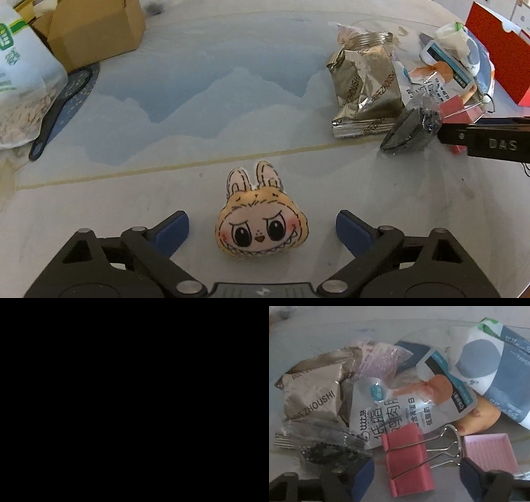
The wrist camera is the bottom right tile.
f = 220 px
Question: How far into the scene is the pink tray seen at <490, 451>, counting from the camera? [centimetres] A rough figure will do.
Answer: 18

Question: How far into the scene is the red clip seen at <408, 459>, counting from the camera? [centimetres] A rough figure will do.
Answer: 15

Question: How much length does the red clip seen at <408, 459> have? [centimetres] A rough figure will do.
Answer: 5

